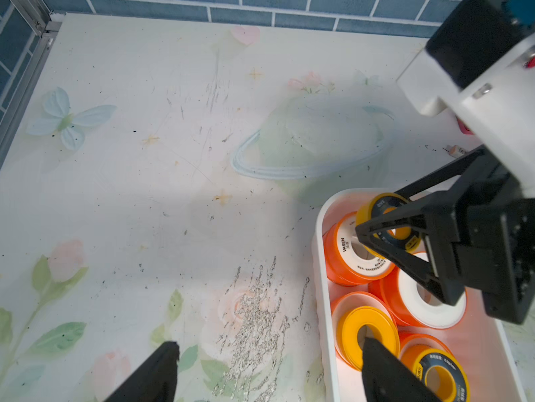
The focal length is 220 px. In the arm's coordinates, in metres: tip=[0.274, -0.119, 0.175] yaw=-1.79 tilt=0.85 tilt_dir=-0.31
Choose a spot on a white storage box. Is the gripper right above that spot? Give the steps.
White storage box: pixel (475, 339)
Where the gripper would land: (254, 321)
Offset right in the image ~ 0.216 m
Offset up in the image ~ -0.016 m
Image right, in the arm's axes = (cos(yaw), sin(yaw)) = (cos(-1.79), sin(-1.79)) = (-0.217, -0.976)
Image up, in the arm's axes = (-sin(yaw), cos(yaw)) = (0.976, -0.217)
Move = offset right * image right + offset up * image up = 0.216 * (-0.217, -0.976) + (-0.016) * (0.976, -0.217) = (-0.062, -0.207) m
Target = tip + move = (0.274, -0.119) + (-0.062, -0.207) = (0.212, -0.326) m
Length of the move = sqrt((-0.062)**2 + (-0.207)**2) = 0.216 m
Lined up (within 0.02 m)? 0.216 >= 0.02, so no
